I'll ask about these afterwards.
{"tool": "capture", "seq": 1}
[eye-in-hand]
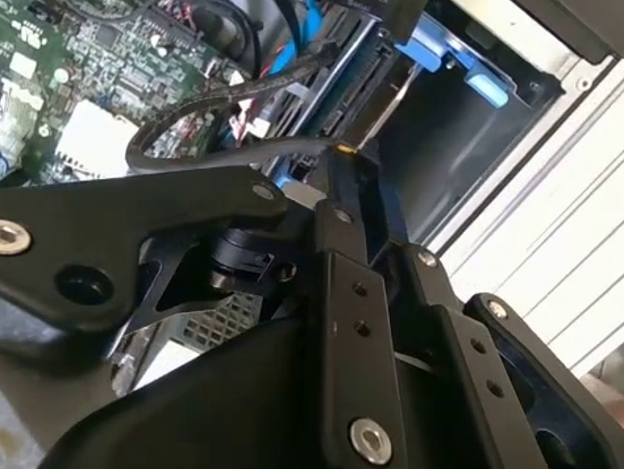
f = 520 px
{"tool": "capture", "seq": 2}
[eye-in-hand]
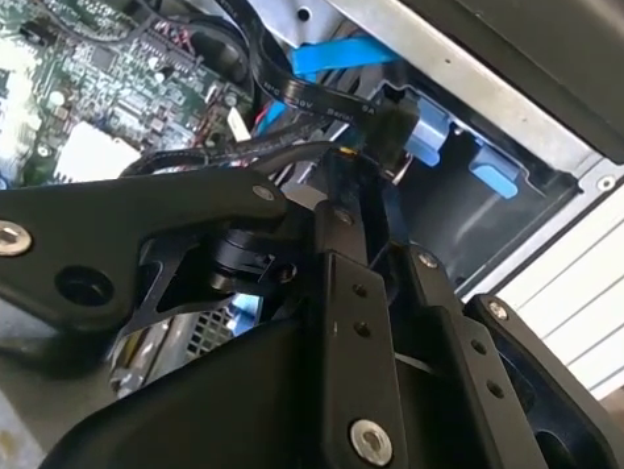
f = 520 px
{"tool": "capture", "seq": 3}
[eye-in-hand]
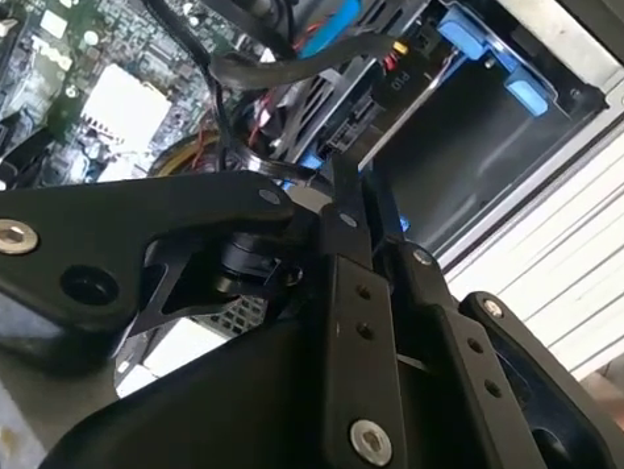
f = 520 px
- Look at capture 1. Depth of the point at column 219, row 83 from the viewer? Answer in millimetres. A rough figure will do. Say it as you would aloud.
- three hundred twenty-three millimetres
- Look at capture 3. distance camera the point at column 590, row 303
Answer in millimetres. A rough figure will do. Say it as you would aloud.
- four hundred fourteen millimetres
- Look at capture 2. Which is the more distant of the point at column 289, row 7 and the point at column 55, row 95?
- the point at column 55, row 95
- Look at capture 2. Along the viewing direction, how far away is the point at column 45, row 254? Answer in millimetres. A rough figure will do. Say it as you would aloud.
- seventy-three millimetres
